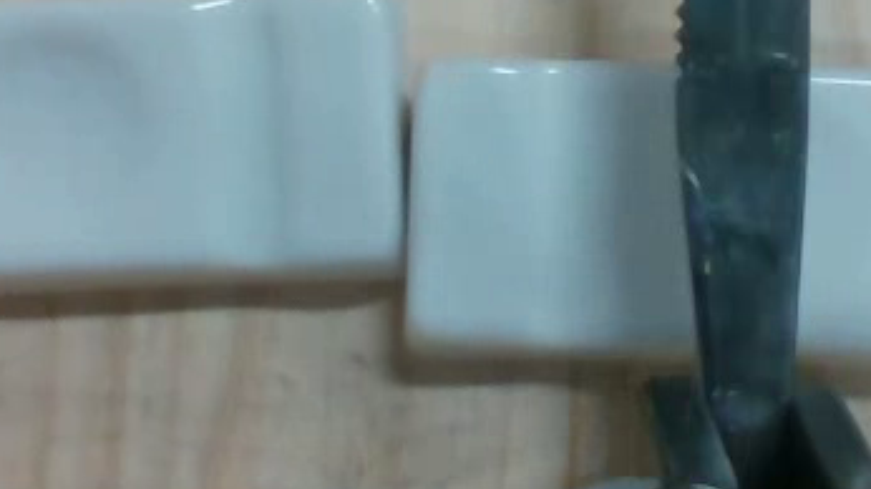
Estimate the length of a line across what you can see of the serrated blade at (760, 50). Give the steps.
Physical size ≈ 1.4 cm
Edge pixels: (681, 49), (807, 52)
Size in pixels = √((807 - 681)² + (52 - 49)²) = 126 px
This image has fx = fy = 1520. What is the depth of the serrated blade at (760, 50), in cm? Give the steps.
Depth = focal length · physical size / size in pixels = 1520 · 1.4 / 126 = 16.9 cm
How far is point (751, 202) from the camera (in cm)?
17.5
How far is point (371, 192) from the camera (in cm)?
23.1
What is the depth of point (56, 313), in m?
0.246
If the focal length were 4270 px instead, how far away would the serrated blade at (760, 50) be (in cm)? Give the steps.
Depth = focal length · physical size / size in pixels = 4270 · 1.4 / 126 = 47.4 cm
